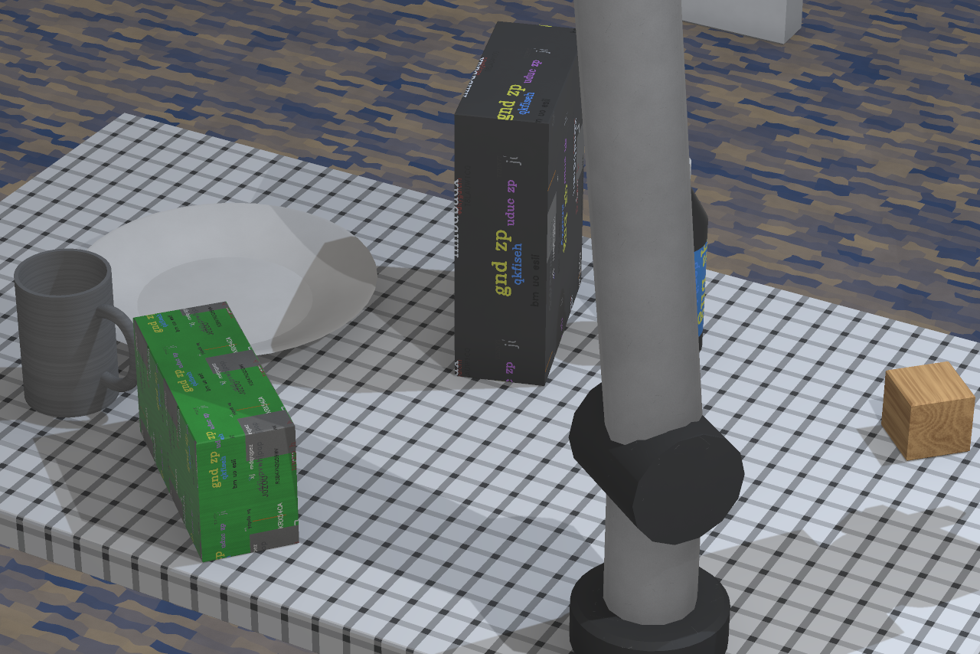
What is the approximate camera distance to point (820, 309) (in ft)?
7.53

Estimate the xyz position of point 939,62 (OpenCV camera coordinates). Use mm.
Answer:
(614, -361, 4194)

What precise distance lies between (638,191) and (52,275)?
0.59 metres

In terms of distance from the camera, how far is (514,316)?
2.18 m

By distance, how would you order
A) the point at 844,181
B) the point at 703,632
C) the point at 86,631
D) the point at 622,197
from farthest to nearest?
the point at 844,181 → the point at 86,631 → the point at 703,632 → the point at 622,197

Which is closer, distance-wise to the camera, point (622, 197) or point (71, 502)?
point (622, 197)

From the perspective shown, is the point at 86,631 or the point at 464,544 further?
the point at 86,631

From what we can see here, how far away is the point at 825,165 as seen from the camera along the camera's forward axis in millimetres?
3940

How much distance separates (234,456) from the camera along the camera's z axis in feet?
6.50

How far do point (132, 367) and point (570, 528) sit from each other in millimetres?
329

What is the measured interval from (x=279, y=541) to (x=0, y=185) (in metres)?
1.94

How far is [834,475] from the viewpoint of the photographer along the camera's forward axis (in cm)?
210.7

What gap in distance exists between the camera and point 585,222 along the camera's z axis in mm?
3811

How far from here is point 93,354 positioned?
2.15m

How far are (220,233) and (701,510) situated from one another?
63.6cm

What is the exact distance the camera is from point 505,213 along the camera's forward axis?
7.000 ft

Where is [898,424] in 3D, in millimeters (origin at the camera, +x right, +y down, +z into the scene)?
(282, 67, 2125)
